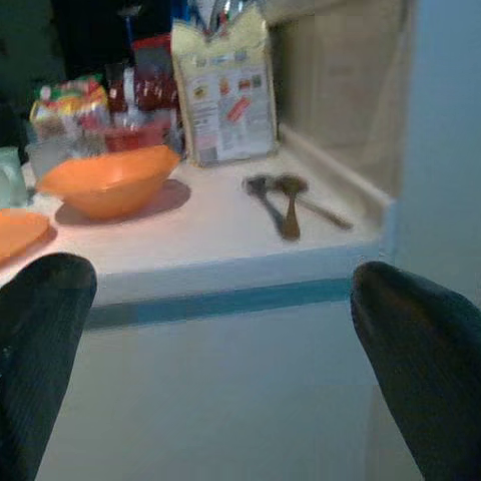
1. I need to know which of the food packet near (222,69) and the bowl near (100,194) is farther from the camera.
The food packet is more distant.
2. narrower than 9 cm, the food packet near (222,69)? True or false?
False
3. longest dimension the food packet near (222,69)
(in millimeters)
Around 208 mm, longest side.
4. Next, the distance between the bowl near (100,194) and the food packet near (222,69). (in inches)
I get 12.3 in.
